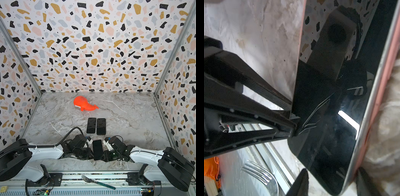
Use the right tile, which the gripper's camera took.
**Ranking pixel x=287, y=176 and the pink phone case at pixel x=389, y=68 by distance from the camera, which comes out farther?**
Pixel x=287, y=176 lies farther out.

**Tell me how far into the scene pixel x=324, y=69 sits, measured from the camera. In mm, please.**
90 mm.

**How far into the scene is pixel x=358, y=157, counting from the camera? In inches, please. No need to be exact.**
I'd estimate 3 in.

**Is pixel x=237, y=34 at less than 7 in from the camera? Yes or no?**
no

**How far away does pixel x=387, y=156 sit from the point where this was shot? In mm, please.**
69 mm.

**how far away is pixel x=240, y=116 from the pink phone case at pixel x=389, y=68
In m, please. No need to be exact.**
0.10 m or so.

